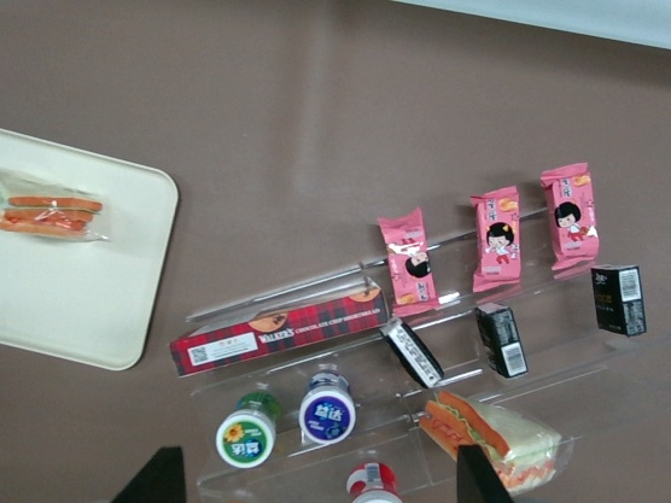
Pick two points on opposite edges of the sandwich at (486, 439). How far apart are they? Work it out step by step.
True size: about 14.3 cm
Edge pixels: (425, 409), (554, 473)
Size in the image = sqrt((554 - 425)^2 + (473 - 409)^2) = 144 px
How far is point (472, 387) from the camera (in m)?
0.624
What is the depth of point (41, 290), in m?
0.599
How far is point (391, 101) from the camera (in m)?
0.601
